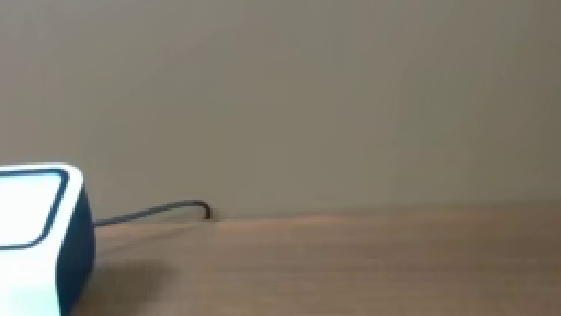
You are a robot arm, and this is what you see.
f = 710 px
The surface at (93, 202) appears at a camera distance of 66 centimetres.
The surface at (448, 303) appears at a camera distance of 47 centimetres.
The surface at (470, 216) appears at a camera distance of 61 centimetres.
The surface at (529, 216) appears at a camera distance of 59 centimetres.
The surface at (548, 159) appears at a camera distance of 61 centimetres.
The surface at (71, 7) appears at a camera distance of 60 centimetres.
